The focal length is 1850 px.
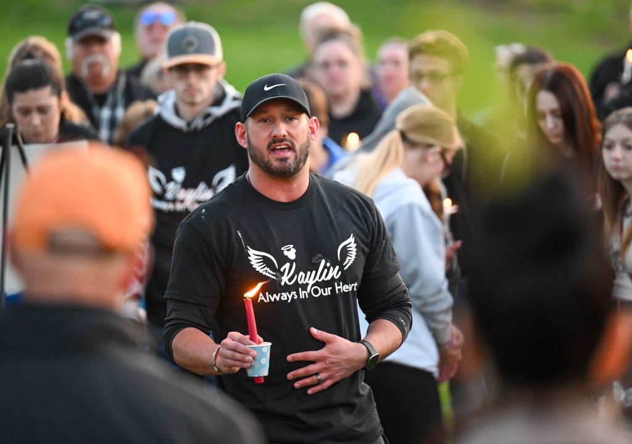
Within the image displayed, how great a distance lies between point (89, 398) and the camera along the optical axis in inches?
139

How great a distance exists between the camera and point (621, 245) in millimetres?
9914

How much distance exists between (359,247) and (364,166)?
2840 mm

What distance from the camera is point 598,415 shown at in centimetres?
366

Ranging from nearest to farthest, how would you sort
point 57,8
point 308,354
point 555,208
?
point 555,208 → point 308,354 → point 57,8

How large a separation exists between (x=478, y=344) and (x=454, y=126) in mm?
6896

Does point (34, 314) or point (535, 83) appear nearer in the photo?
point (34, 314)

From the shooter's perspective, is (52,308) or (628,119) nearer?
(52,308)

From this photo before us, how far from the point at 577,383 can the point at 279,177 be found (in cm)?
389

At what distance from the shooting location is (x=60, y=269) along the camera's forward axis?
144 inches

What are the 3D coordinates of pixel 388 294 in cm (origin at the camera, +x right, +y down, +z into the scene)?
(30, 30, 770)

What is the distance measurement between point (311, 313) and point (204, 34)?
5634mm

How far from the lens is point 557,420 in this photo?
3.54m

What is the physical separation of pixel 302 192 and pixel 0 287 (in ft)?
8.54

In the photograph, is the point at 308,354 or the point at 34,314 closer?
the point at 34,314

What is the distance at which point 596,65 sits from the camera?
15859 mm

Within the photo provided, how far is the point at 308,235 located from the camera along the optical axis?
732 centimetres

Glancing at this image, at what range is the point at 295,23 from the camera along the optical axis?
233 ft

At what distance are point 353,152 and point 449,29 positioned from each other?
9.91 metres

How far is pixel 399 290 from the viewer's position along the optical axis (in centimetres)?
779

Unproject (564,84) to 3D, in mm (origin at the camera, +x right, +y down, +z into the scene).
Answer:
(1593, -885, 11875)

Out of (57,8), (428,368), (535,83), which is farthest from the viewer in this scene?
(57,8)

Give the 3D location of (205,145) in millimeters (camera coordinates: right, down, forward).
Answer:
(-702, -490, 11805)
